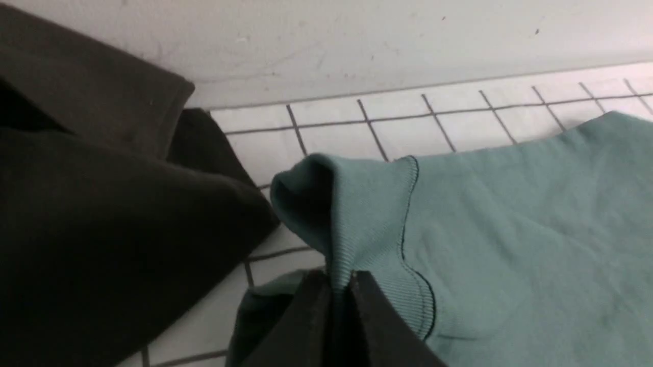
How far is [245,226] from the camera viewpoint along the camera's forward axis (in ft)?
0.681

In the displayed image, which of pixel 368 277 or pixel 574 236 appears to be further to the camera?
pixel 574 236

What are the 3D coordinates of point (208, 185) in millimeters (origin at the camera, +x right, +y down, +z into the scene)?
(-50, -2, 191)

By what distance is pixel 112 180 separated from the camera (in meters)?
0.169

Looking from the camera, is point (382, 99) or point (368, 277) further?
point (382, 99)

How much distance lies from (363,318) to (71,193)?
0.125m

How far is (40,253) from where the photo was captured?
0.519 ft

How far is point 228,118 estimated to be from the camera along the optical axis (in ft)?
0.892

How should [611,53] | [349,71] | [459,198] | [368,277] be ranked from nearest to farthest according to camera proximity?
1. [368,277]
2. [459,198]
3. [349,71]
4. [611,53]

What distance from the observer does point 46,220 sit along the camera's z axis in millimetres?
160

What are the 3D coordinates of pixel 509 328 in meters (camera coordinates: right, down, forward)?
(0.084, 0.065, 0.215)

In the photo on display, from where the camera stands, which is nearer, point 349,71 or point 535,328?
point 535,328

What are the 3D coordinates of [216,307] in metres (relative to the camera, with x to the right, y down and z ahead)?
(-0.050, 0.053, 0.206)

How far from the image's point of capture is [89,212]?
0.544 ft

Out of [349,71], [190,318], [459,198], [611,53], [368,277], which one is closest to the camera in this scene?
[368,277]

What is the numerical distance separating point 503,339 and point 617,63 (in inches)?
12.45

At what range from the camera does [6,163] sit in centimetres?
16.0

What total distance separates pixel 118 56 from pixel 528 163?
0.233 meters

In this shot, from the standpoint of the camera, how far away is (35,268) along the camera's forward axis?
0.517 feet

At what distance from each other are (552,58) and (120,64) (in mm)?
318

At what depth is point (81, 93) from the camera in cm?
18.0

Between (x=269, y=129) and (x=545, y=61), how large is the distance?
9.35 inches

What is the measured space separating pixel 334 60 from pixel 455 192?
0.112 metres
